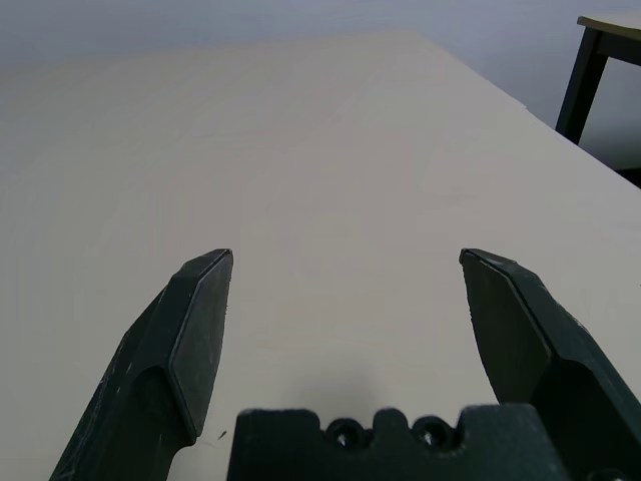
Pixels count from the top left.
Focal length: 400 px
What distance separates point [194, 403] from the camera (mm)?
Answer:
Around 85 mm.
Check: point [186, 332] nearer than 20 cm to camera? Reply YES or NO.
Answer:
YES
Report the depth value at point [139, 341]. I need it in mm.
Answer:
Roughly 79 mm.
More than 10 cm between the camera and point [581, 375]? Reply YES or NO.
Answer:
NO
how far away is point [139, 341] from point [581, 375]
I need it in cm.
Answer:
Just about 8.6 cm.
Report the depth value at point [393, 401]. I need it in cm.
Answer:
Looks like 17.0 cm.
